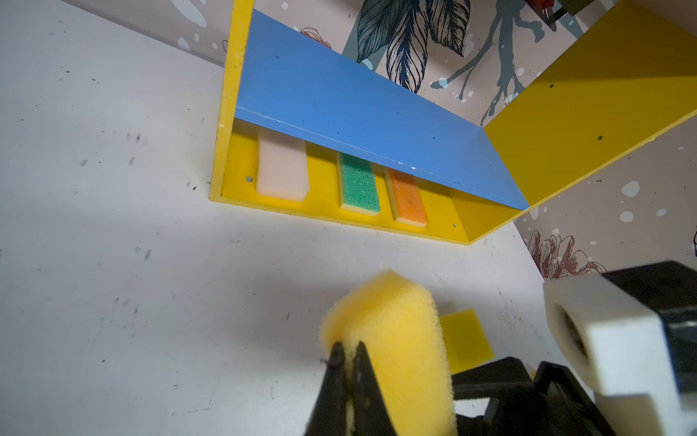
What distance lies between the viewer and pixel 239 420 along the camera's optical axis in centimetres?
22.2

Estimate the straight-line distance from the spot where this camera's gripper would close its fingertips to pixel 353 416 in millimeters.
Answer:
24

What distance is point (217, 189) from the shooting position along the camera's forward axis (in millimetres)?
300

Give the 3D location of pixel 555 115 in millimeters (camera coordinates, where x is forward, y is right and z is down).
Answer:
(426, 363, -158)

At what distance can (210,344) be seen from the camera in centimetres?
24.1

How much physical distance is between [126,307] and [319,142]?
23.4 centimetres

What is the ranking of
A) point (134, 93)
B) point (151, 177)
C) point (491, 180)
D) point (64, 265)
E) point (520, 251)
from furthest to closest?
point (520, 251), point (491, 180), point (134, 93), point (151, 177), point (64, 265)

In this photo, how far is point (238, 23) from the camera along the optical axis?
171 mm

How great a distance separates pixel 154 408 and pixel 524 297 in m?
0.658

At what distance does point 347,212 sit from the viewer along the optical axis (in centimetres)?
40.3

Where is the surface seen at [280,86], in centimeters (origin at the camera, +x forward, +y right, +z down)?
(26.7, -7.3, -12.9)

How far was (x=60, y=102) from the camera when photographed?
0.289 m

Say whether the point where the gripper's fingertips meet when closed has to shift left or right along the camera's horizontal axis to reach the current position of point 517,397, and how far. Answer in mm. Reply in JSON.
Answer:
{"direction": "right", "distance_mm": 100}

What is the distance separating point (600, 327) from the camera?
3.31 inches

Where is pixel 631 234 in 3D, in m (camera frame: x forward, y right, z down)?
(0.557, 0.649, 0.048)

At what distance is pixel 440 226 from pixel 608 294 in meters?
0.432

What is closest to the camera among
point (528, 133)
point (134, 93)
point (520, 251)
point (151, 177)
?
point (151, 177)

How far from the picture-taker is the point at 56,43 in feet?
1.067

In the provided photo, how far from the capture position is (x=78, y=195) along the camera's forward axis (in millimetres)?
251

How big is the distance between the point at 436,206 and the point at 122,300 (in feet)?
1.709

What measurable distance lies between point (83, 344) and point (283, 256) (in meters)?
0.187

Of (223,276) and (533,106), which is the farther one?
(533,106)

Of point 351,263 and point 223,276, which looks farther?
point 351,263

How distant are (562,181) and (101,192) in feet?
2.088

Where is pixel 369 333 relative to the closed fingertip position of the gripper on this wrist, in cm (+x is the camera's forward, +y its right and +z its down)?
(0.0, 0.9, -0.8)

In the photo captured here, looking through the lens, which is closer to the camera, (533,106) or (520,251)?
(533,106)

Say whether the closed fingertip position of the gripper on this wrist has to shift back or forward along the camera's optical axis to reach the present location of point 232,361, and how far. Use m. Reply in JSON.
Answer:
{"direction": "forward", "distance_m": 0.148}
